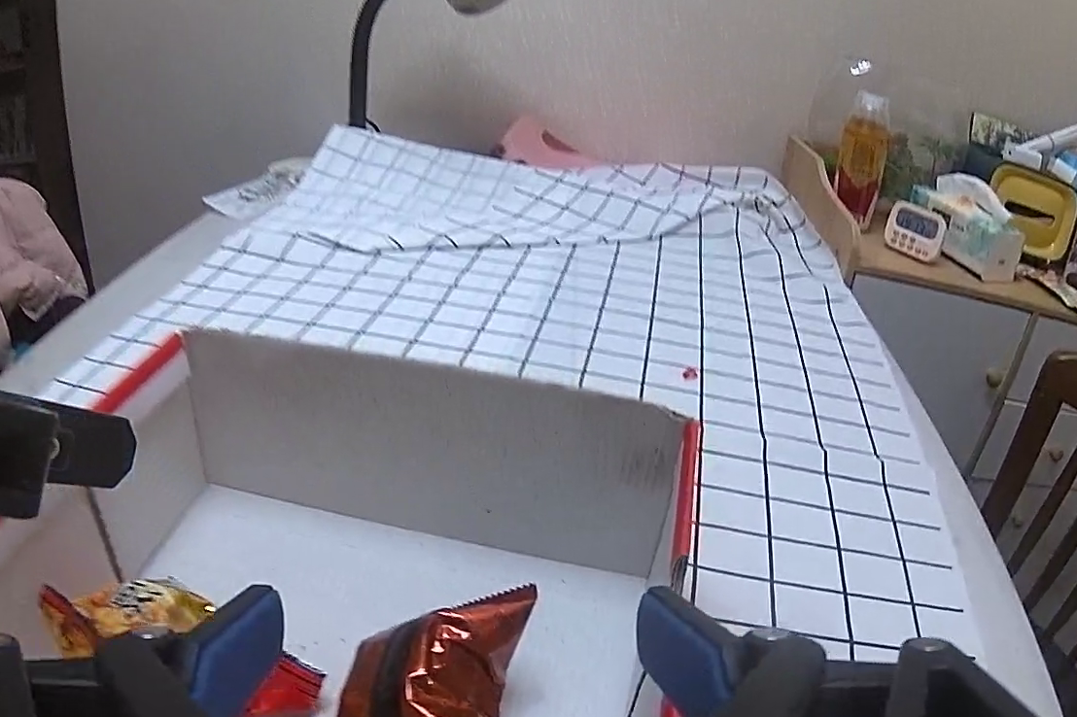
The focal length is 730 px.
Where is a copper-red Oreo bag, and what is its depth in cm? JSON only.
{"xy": [426, 686], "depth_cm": 26.3}
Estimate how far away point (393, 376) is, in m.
0.360
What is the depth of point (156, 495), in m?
0.378
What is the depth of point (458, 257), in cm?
73.7
